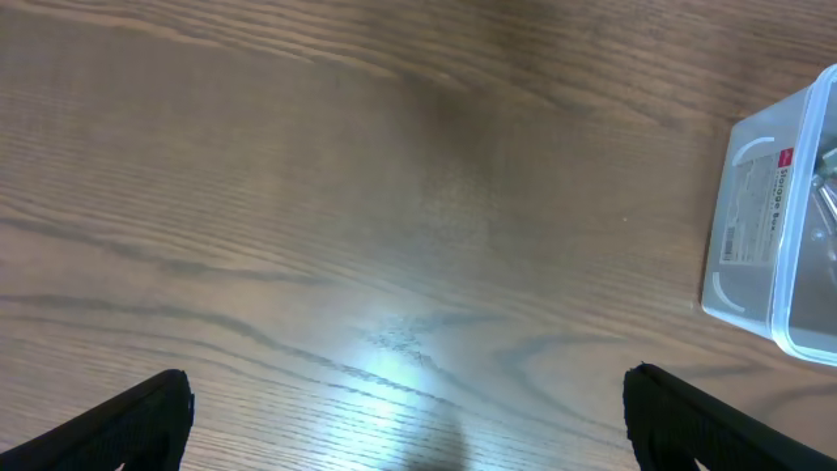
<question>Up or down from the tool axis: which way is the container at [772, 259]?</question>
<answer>Move the gripper down.</answer>
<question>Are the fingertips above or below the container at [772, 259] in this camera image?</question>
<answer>The fingertips appear below the container at [772, 259] in the camera image.</answer>
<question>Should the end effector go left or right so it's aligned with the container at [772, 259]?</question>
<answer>That's right.</answer>
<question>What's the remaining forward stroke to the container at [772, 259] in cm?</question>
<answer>Looks like 15.9 cm.</answer>
